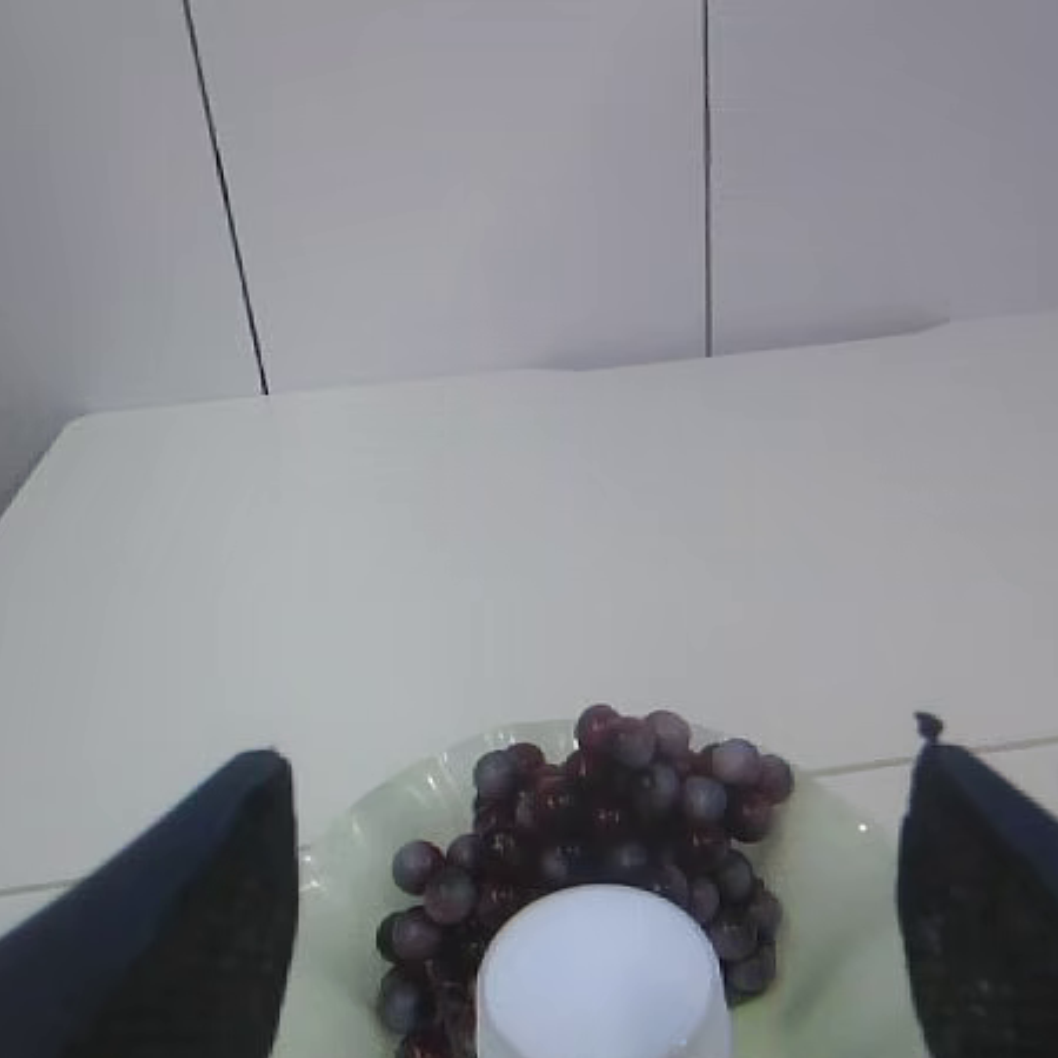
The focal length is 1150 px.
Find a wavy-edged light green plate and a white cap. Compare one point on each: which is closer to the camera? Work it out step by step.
Wavy-edged light green plate: at (833, 1023), depth ≈ 38.3 cm
White cap: at (603, 1033), depth ≈ 17.8 cm
Depths: 17.8 < 38.3
Answer: white cap
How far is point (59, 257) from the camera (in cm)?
95.2
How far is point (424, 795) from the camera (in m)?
0.464
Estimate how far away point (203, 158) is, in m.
0.928
